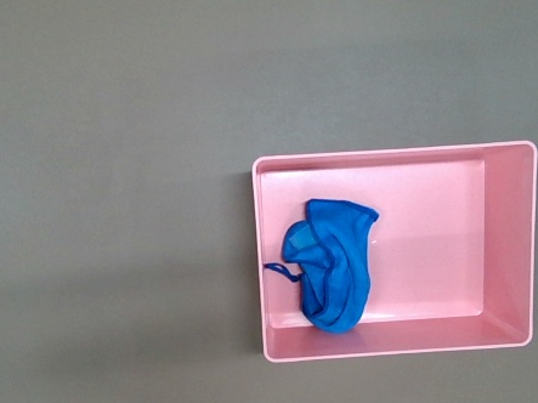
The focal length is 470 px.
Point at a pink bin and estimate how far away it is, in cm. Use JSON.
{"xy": [451, 238], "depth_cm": 64.2}
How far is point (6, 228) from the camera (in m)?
0.643
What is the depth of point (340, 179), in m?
0.630
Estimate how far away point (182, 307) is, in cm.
65.9
